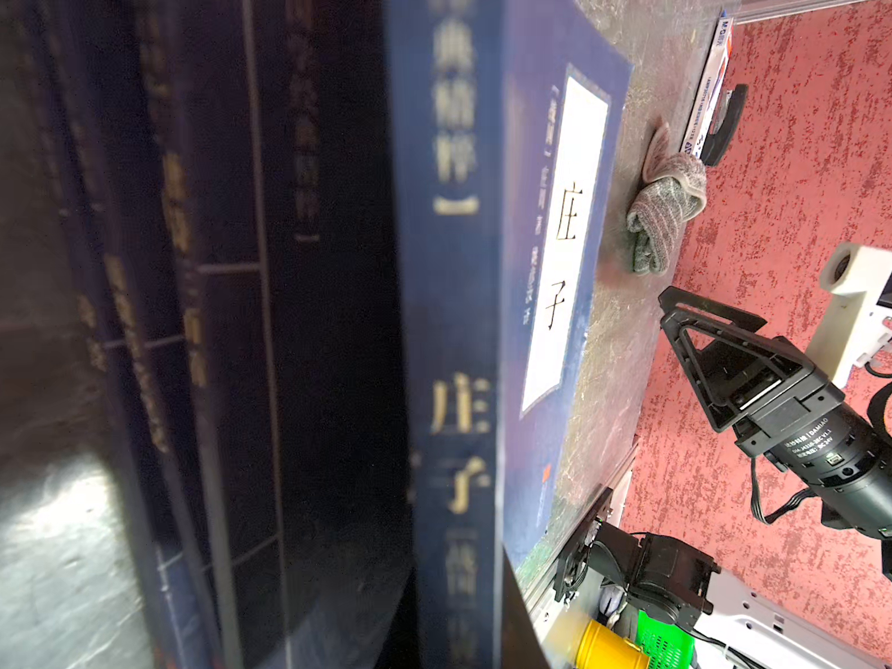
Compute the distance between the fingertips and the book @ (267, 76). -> 9.8 cm
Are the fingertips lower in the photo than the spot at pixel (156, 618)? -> no
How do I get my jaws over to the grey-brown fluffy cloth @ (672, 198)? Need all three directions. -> right: 20.8 cm; up: 3.2 cm; forward: 32.4 cm
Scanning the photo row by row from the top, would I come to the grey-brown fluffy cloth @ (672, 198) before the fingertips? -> yes
